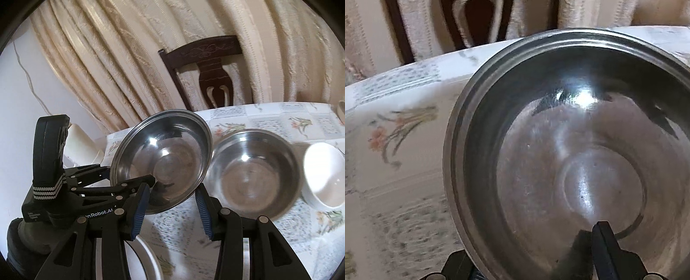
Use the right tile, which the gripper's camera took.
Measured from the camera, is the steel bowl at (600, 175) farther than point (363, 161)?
no
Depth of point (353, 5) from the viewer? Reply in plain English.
Roughly 45.5 centimetres.
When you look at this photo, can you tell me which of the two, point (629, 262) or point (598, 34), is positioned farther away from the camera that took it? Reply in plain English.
Point (598, 34) sits farther back.
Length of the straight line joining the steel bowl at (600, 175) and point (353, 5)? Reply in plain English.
Just about 58.3 centimetres.
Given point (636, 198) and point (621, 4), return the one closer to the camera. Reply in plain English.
Should be point (636, 198).
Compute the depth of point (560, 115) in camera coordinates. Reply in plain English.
It's 14.8 centimetres away.
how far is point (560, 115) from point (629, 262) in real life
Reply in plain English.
It's about 8.7 centimetres.
